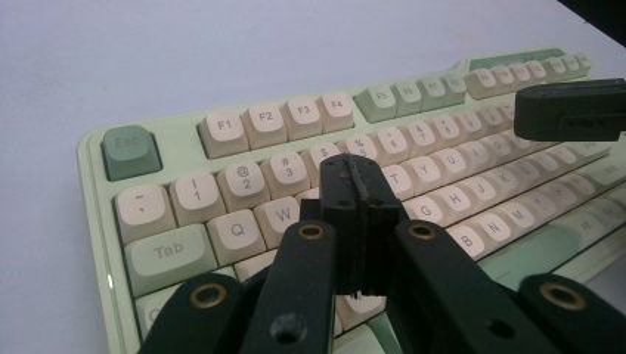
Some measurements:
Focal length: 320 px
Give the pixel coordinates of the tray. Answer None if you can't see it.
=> None
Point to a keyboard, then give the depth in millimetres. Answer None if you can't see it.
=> (244, 126), 142 millimetres
